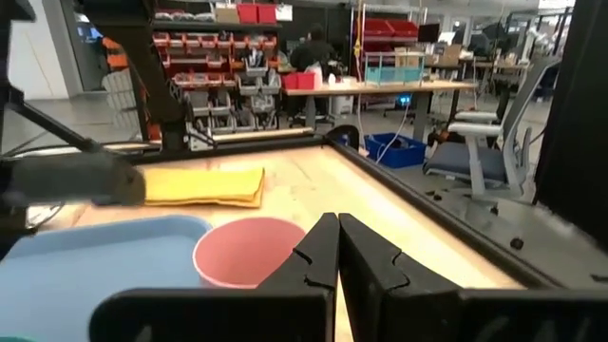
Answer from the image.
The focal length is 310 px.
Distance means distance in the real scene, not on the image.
The distance from pixel column 199, row 54 to pixel column 256, row 243 is 201 centimeters.
The range from the camera to pixel column 347, row 154 is 68 centimeters.
Going straight from pixel column 214, row 231 to pixel column 82, row 82 covers 504 centimeters.
The camera depth at pixel column 199, row 54 is 197 centimeters.
Comparing pixel column 214, row 231 and pixel column 518, row 52, the more distant object is pixel column 518, row 52.
Comparing how far pixel column 163, row 95 and pixel column 82, row 82 are from the camera, the farther is pixel column 82, row 82.
